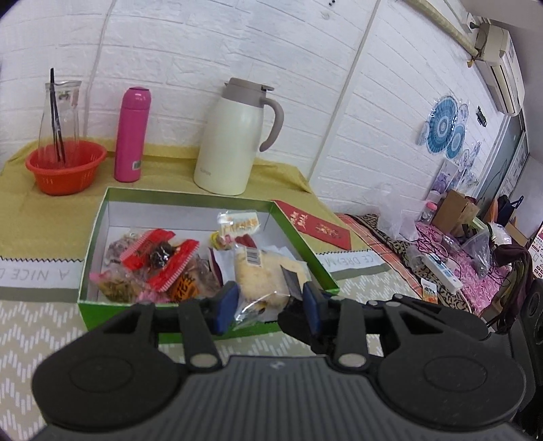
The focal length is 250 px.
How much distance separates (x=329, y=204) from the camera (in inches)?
36.19

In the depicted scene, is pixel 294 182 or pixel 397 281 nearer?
pixel 397 281

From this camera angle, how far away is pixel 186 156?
573mm

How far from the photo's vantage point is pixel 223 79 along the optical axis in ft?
1.684

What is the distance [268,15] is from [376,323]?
655mm

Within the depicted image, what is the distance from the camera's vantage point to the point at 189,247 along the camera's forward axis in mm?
247

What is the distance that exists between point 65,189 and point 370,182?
981mm

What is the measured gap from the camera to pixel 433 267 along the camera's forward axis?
76.9 centimetres

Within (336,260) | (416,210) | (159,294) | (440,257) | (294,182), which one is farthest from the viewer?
(416,210)

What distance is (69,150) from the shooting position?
1.120ft

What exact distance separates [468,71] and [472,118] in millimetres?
333

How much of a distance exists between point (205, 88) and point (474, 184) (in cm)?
201.6

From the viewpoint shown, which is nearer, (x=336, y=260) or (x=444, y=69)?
(x=336, y=260)

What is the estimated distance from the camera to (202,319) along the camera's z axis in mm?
81

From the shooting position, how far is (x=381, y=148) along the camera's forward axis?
876mm

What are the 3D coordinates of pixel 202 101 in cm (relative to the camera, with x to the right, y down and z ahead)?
(-18.1, -29.0, 52.4)

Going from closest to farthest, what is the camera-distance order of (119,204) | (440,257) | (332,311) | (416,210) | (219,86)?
(332,311) → (119,204) → (219,86) → (440,257) → (416,210)

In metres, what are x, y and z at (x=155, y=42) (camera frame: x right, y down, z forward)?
(-0.267, -0.395, 0.388)

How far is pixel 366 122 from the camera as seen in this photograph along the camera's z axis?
30.43 inches

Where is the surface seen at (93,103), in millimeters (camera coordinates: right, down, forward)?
(-411, -269, 397)

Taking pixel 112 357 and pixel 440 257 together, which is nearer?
pixel 112 357

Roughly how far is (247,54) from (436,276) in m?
0.894

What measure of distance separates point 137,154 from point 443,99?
1.215 metres
